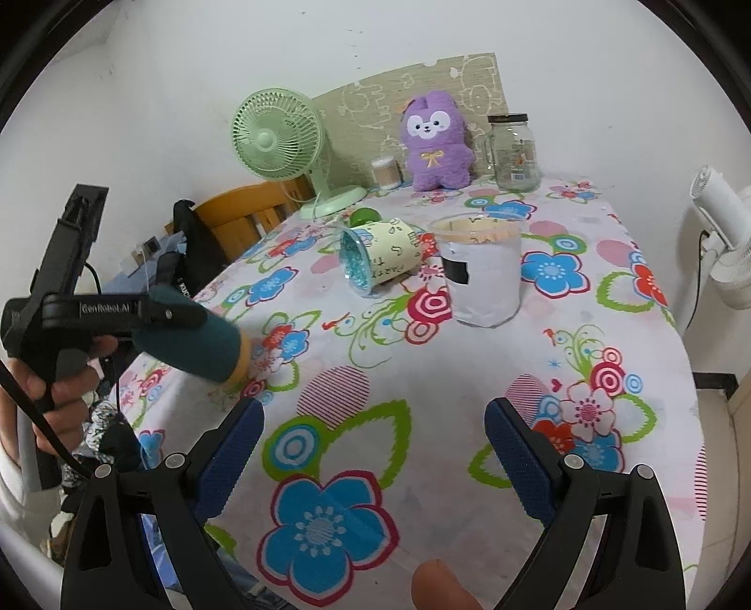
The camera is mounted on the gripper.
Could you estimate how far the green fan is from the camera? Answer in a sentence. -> The picture puts the green fan at a depth of 18.5 inches.
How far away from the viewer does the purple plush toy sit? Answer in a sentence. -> In this image, the depth of the purple plush toy is roughly 18.3 inches.
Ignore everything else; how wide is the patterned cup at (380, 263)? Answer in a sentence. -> Edge to edge, the patterned cup at (380, 263) spans 2.5 inches.
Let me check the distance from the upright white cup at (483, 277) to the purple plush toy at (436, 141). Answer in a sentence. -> Going straight from the upright white cup at (483, 277) to the purple plush toy covers 16.4 inches.
